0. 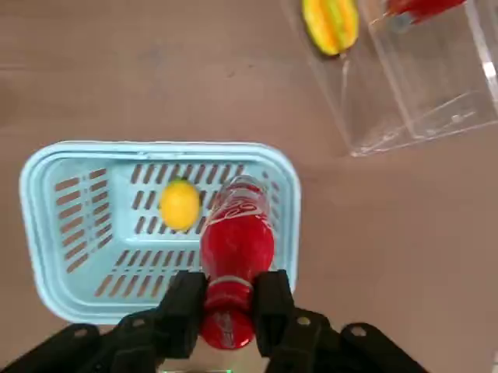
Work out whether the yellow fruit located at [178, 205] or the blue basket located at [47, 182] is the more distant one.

The yellow fruit.

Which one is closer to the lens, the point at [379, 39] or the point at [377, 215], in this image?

The point at [379, 39].

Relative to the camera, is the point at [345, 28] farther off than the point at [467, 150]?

Nope.

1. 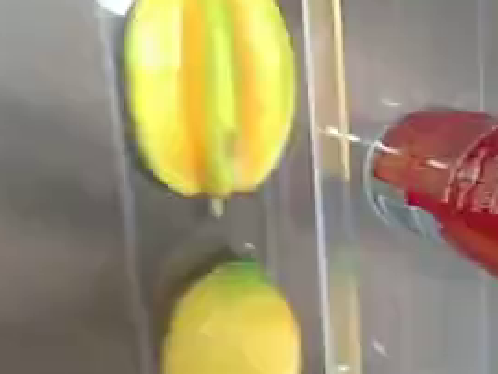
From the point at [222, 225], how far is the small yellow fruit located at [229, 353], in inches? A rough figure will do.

3in.

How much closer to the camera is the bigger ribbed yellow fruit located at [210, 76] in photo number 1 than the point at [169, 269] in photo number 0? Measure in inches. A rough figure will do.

8in.

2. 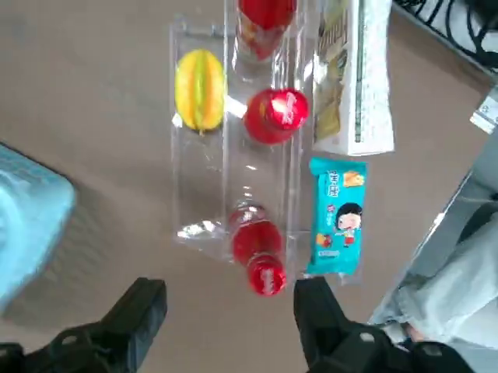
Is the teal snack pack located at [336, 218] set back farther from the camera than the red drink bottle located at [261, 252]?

Yep.

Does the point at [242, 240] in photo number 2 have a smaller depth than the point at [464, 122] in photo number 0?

Yep.

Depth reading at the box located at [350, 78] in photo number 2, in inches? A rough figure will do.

9in.

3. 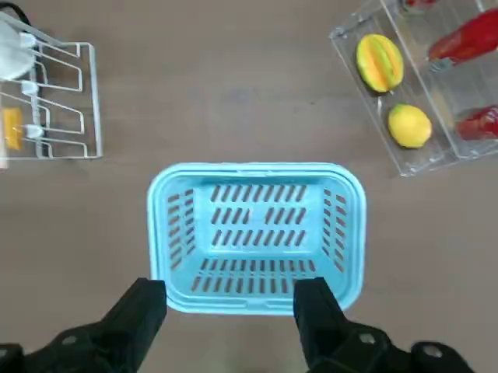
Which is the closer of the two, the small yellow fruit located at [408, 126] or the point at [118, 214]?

The small yellow fruit located at [408, 126].

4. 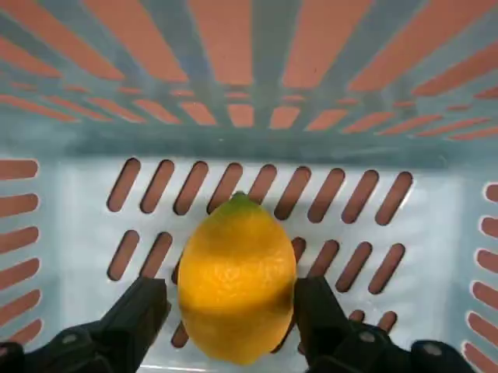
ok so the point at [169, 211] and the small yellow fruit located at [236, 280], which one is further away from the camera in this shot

The point at [169, 211].

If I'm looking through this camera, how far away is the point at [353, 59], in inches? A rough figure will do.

3in.

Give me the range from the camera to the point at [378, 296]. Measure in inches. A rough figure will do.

8in.

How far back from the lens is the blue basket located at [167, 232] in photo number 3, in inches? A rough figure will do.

19in.

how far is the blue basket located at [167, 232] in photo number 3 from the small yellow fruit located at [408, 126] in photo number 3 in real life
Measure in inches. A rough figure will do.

18in.

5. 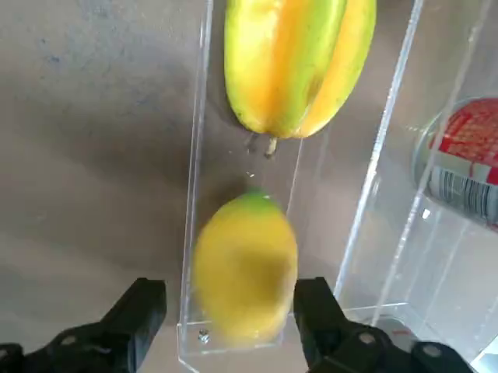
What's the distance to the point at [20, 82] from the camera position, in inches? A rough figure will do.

6in.

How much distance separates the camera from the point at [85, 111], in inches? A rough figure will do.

6in.

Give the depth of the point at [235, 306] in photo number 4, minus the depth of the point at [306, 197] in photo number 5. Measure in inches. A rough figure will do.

-3in.

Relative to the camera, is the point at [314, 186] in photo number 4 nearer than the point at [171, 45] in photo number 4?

Nope.

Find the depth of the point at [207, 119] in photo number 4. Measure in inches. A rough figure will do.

6in.

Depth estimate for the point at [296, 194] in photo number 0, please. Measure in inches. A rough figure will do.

14in.

